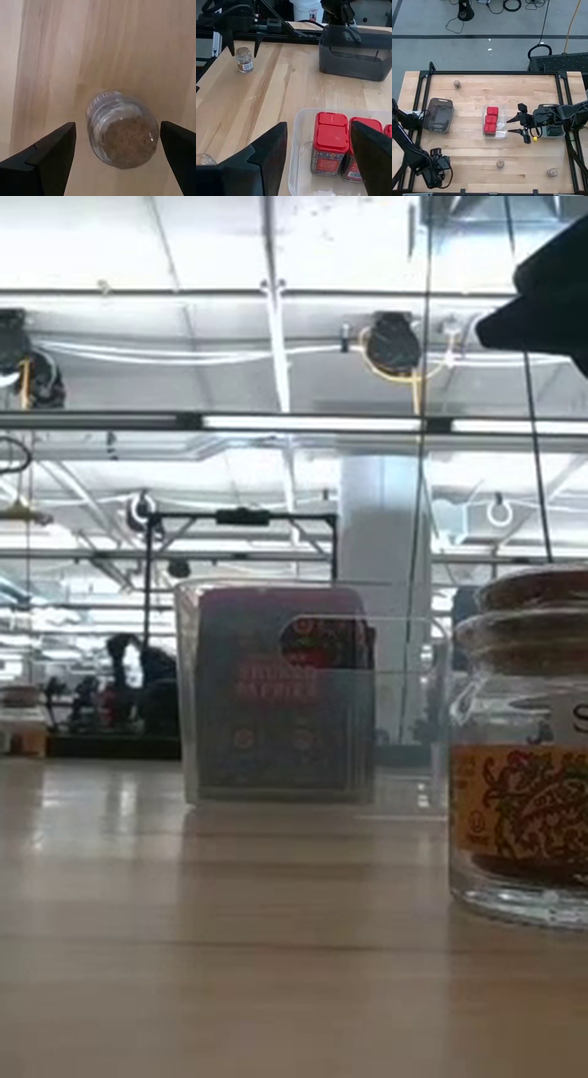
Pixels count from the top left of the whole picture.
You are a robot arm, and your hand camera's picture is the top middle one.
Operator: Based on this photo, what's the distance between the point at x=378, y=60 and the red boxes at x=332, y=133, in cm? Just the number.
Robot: 37.9
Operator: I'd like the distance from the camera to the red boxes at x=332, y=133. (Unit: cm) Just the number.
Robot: 24.0
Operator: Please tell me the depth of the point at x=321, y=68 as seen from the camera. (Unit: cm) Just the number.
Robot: 47.6
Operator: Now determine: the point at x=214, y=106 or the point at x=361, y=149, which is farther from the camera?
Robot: point at x=214, y=106
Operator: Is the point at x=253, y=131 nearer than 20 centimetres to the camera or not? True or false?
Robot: False
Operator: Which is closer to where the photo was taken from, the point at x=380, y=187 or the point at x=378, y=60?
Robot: point at x=380, y=187
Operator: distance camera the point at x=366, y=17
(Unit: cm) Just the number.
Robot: 279.5
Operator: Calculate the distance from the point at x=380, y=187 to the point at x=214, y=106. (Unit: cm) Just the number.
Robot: 39.0
